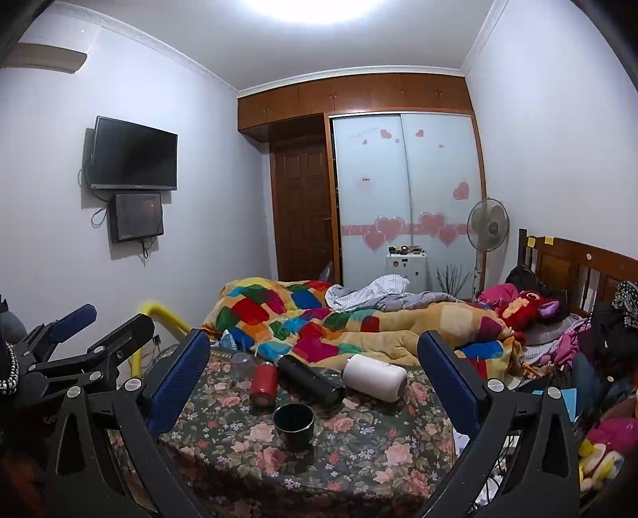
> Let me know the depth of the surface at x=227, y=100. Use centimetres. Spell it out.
Two hundred seventeen centimetres
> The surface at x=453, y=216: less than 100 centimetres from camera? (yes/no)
No
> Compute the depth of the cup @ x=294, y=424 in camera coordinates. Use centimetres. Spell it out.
Thirty-nine centimetres
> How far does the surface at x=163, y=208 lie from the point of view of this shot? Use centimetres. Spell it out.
One hundred fifty-one centimetres
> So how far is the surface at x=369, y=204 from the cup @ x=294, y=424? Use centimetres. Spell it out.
Two hundred sixteen centimetres
